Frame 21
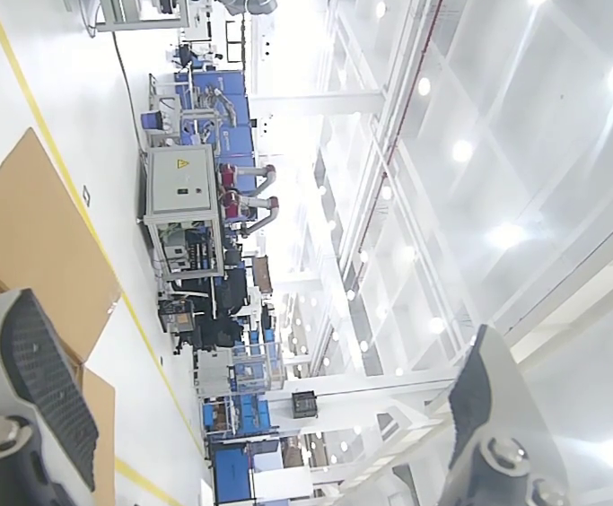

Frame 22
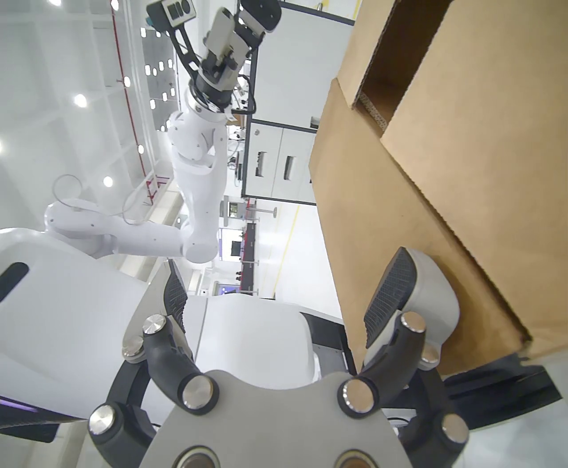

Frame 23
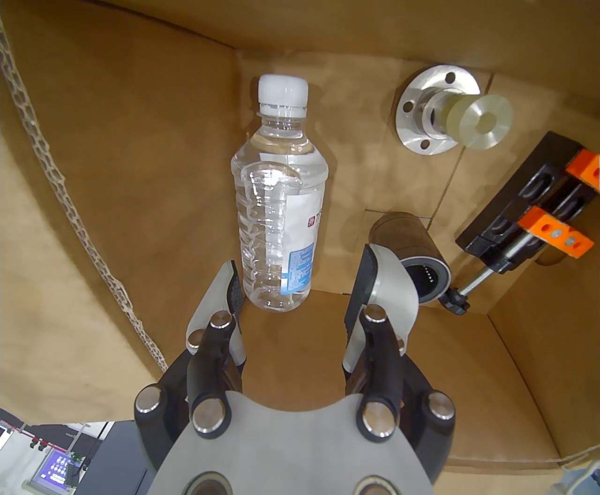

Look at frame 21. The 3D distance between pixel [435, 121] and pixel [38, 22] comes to 4.77m.
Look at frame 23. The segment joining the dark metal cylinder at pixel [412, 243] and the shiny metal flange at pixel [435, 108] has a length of 0.09m.
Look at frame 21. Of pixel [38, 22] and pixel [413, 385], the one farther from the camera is pixel [413, 385].
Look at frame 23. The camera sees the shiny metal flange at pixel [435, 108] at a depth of 0.14m.
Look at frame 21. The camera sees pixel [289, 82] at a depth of 7.36m.
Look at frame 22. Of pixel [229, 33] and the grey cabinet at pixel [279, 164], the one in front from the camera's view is pixel [229, 33].
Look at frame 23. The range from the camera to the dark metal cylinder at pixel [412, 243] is 0.17m.
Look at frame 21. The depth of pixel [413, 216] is 6.20m.
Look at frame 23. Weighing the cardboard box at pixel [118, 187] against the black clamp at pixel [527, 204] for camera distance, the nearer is the cardboard box.
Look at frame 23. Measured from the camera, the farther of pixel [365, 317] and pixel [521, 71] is pixel [521, 71].
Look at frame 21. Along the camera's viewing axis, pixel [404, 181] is 6.45m out.
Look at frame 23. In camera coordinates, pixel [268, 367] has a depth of 0.19m.
